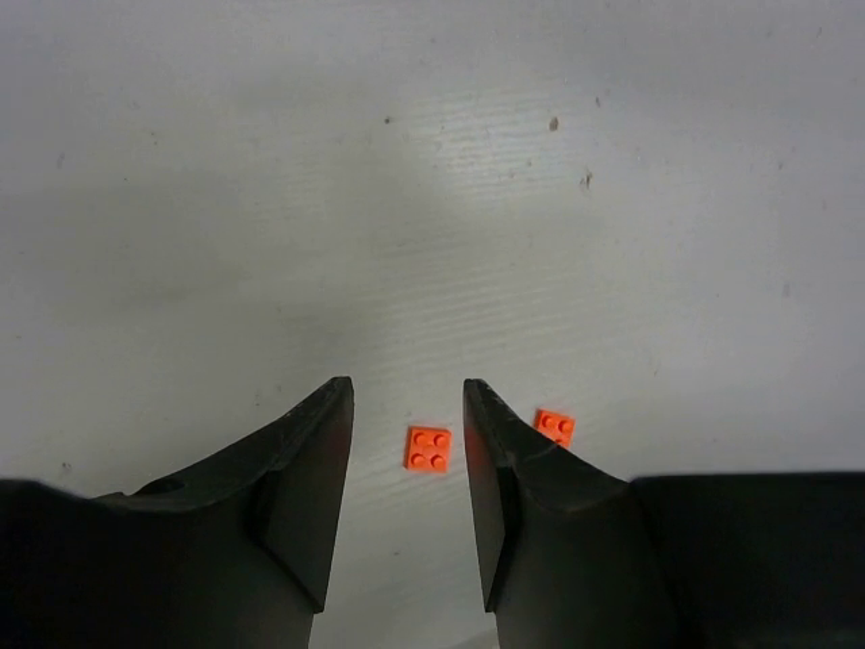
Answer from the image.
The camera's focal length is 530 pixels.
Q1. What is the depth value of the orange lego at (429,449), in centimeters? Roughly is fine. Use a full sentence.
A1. Relative to the camera, the orange lego at (429,449) sits at a depth of 20 centimeters.

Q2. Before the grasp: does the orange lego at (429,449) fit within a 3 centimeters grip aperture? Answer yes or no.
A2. yes

